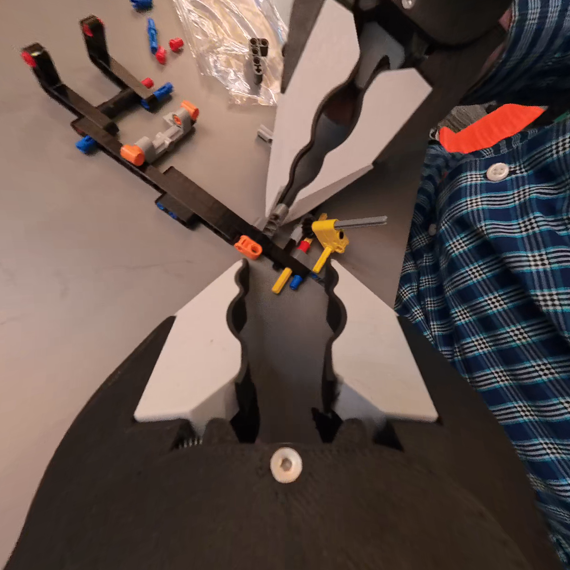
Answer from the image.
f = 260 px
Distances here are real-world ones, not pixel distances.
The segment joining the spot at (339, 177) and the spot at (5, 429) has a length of 187 millimeters.
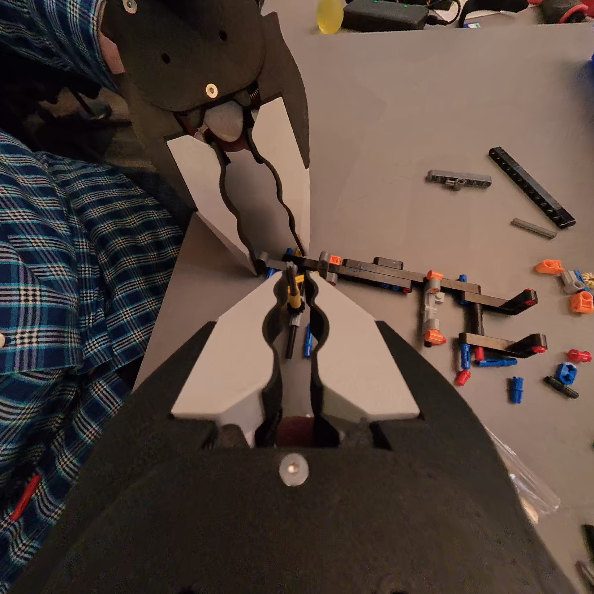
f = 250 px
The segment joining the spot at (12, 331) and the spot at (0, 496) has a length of 129 millimeters.
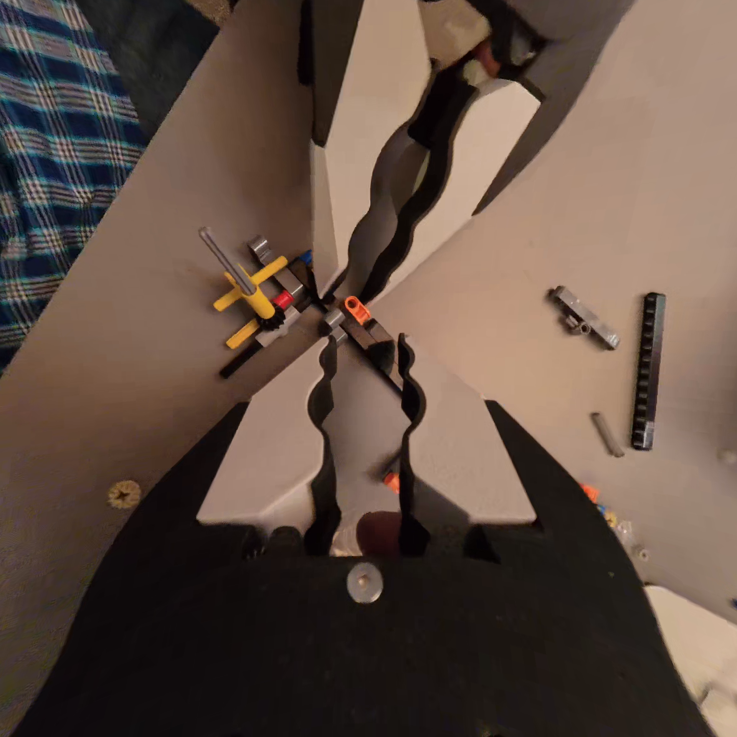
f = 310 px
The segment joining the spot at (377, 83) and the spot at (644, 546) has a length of 296 millimeters.
